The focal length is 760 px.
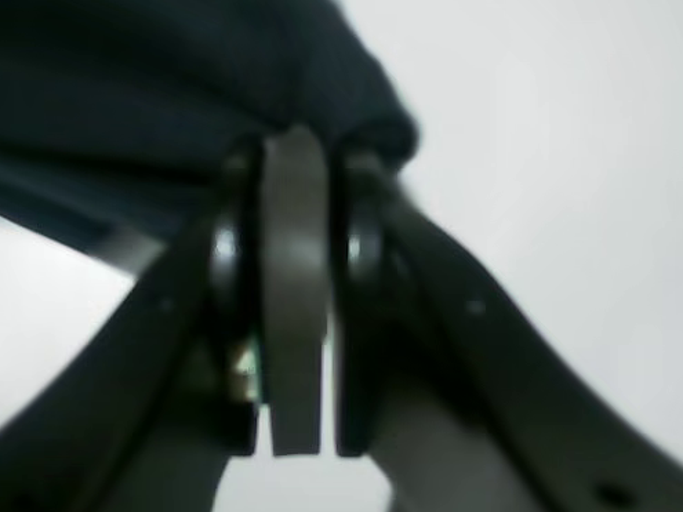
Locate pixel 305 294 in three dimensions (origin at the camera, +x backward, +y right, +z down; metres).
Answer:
(-0.095, -0.005, 0.005)

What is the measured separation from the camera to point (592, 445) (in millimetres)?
64

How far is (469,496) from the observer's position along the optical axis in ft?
0.239

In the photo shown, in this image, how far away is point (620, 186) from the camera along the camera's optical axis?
0.370 meters

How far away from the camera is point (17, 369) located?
336mm

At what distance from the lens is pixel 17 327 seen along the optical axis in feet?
1.106

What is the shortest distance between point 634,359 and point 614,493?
326mm

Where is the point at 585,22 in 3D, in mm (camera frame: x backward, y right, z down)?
(-372, 119, -115)

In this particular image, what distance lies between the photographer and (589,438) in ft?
0.211

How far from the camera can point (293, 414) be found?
99mm

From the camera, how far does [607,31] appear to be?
37.3 cm

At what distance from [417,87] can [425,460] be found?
293 millimetres

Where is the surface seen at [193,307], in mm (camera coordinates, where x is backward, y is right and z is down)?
(-82, -16, 6)

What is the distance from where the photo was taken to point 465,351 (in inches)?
2.90
